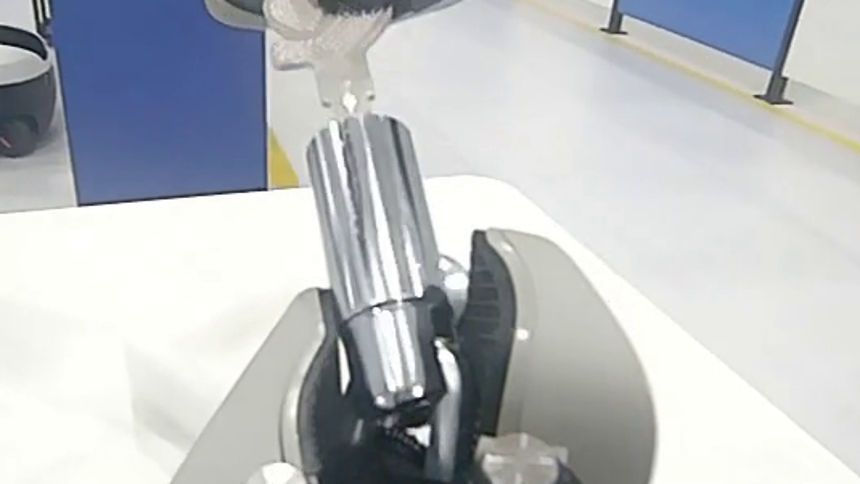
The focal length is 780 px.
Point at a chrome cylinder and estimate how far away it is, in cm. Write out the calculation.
Location: (360, 166)
Edge pixels: (330, 273), (437, 251)
Span in the image = √((437 - 330)² + (273 - 251)²) = 109 px
Physical span ≈ 1.6 cm
Distance from the camera = focal length × physical span / span in the image = 780 × 1.6 / 109 = 11.4 cm
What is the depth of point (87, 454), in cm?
47.3
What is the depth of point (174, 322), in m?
0.528
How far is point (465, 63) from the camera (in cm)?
395.3
